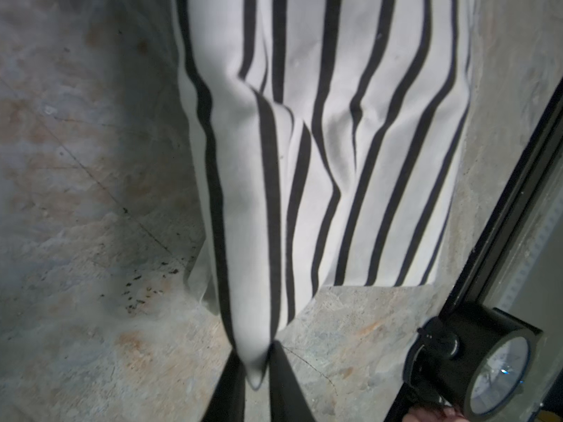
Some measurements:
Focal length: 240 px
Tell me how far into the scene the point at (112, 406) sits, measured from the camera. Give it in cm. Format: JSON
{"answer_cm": 12.2}
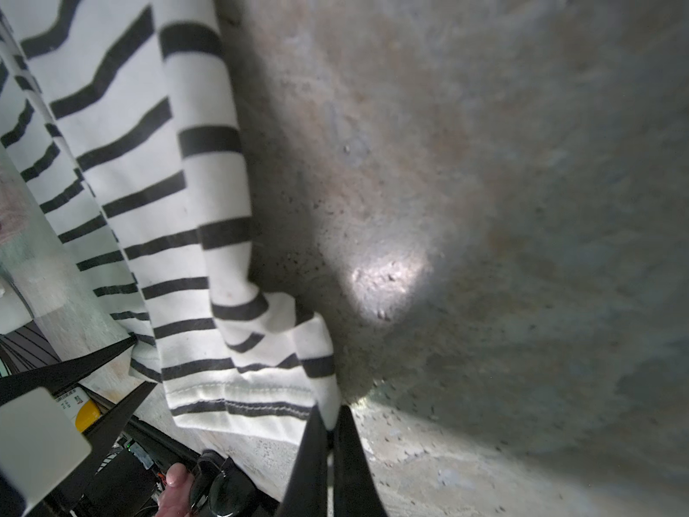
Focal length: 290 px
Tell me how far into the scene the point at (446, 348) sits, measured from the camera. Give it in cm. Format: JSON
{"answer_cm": 7.7}
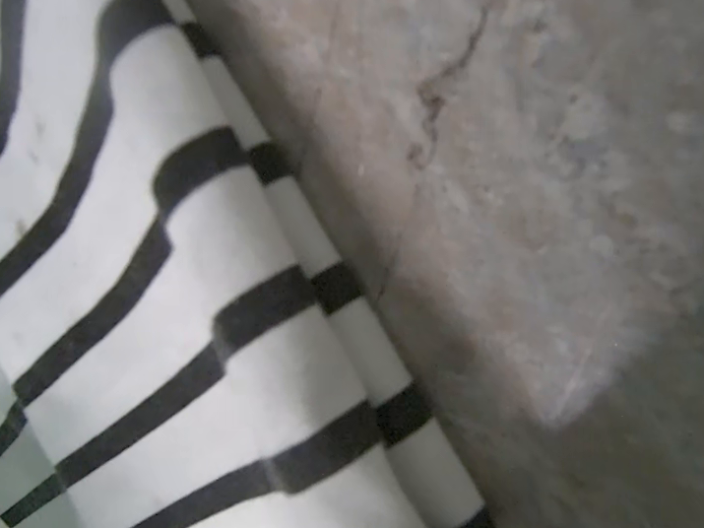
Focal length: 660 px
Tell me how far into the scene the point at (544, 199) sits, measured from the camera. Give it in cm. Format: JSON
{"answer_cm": 6.9}
